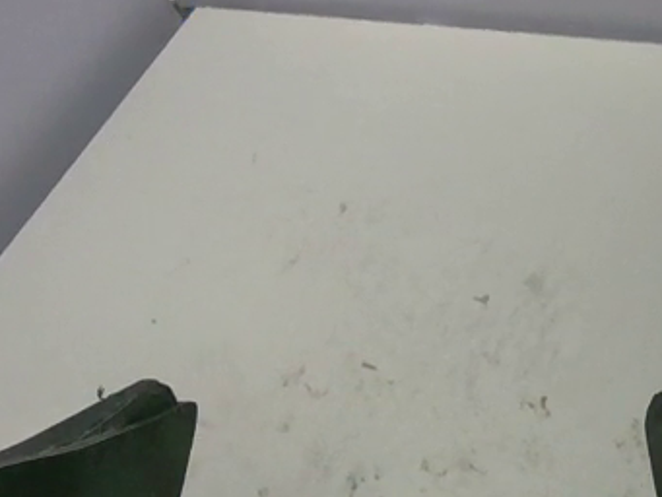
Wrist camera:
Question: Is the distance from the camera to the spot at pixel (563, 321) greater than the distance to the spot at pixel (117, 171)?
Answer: No

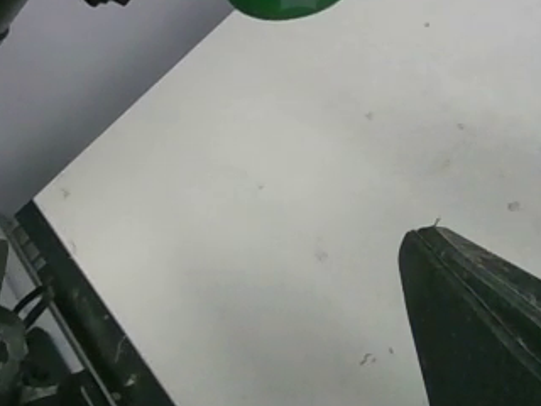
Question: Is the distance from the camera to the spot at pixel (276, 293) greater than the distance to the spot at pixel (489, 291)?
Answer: Yes

